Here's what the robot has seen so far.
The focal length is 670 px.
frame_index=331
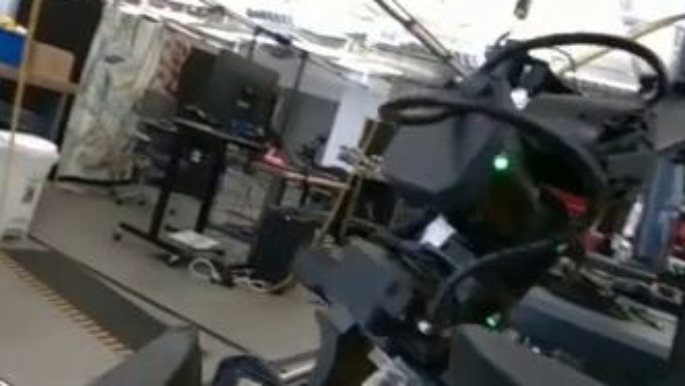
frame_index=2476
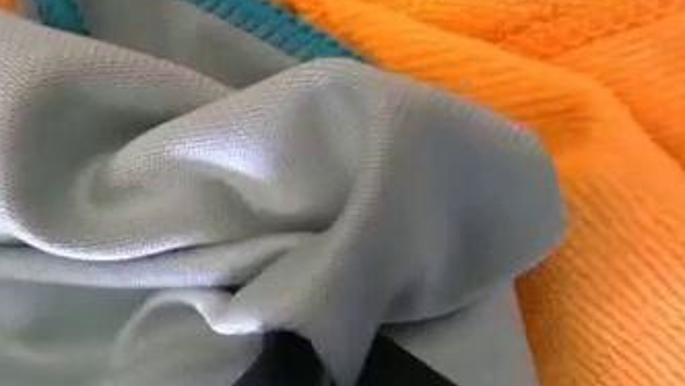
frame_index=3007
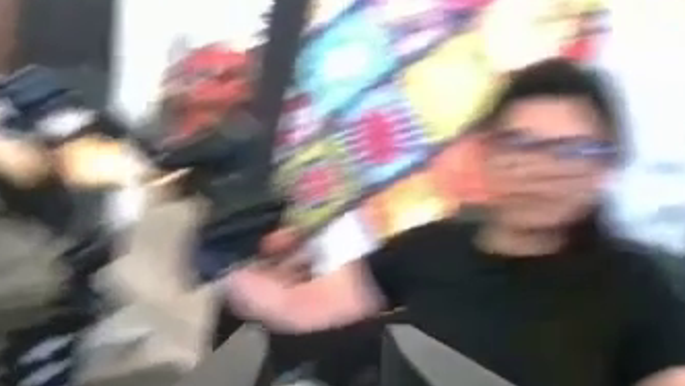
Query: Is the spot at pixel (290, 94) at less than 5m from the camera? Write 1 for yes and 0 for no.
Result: 1
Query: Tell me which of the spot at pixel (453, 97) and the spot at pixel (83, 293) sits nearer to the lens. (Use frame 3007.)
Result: spot at pixel (83, 293)
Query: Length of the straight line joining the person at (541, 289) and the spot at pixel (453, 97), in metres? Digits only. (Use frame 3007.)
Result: 1.50
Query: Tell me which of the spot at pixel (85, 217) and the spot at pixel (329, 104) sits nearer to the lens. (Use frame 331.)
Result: spot at pixel (85, 217)
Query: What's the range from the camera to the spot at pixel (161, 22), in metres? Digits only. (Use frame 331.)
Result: 5.60
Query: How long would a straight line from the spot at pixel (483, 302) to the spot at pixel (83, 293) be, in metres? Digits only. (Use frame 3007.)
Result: 0.59
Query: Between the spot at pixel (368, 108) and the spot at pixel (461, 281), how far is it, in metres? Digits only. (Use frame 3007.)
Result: 1.58
